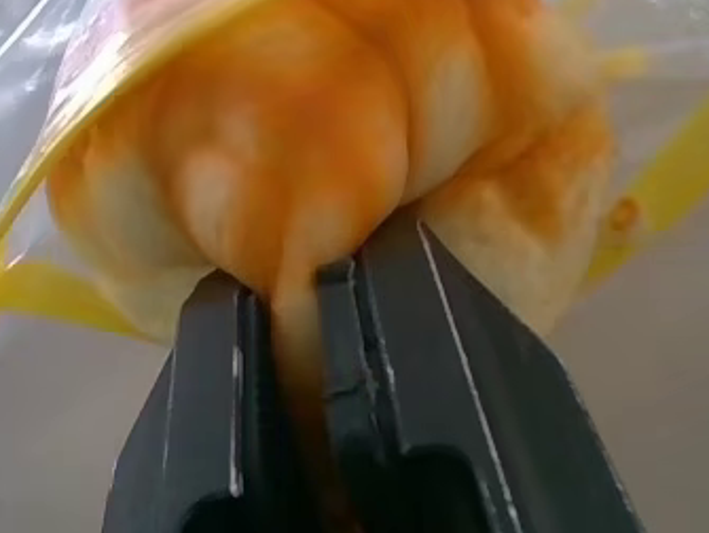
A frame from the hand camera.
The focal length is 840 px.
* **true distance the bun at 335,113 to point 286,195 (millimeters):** 9
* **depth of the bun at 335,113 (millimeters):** 77
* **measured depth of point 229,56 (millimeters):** 79
